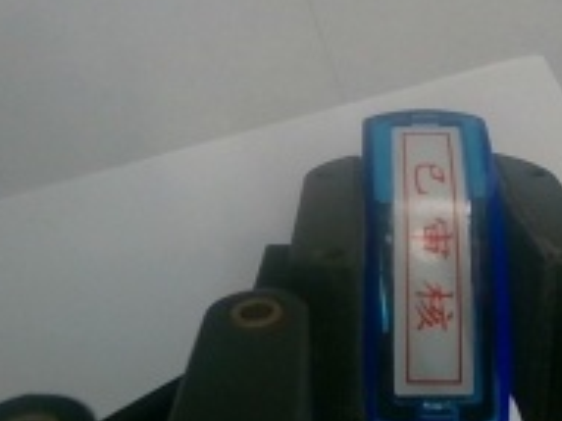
Length of the straight line joining the spot at (342, 54) and the spot at (442, 157)? Report lengths in cm. Leave out the unit. -> 7.6
Of the spot at (325, 239) and the spot at (345, 51), which one is farther from the camera? -> spot at (345, 51)
Tell me how far into the scene the spot at (478, 316) sits, measured from the camera. Report lengths in cm. Leave out the unit. -> 8.4
